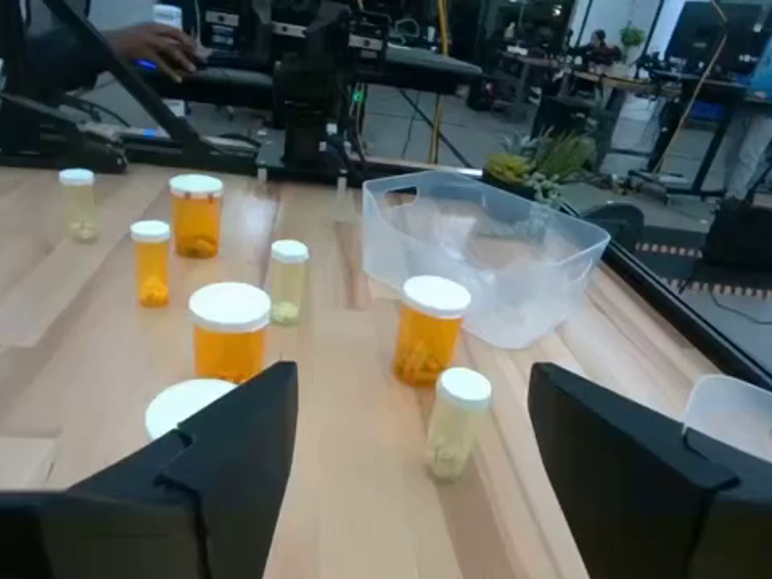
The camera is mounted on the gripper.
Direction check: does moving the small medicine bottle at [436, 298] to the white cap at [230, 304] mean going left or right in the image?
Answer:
Left.
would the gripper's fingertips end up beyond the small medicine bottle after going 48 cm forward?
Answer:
Yes.
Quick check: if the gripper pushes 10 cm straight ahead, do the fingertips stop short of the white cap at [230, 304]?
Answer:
Yes.
